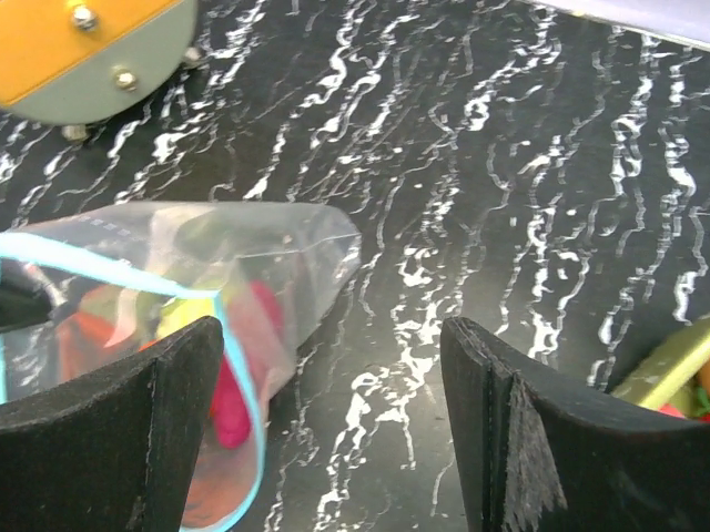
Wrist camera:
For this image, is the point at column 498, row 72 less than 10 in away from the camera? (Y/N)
N
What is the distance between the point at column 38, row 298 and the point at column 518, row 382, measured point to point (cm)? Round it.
Approximately 22 cm
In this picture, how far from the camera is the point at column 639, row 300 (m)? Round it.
Approximately 0.44 m
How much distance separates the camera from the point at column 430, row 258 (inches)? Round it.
Approximately 19 in
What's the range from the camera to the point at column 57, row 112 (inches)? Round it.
Approximately 19 in
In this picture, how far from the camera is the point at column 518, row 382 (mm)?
Approximately 89 mm
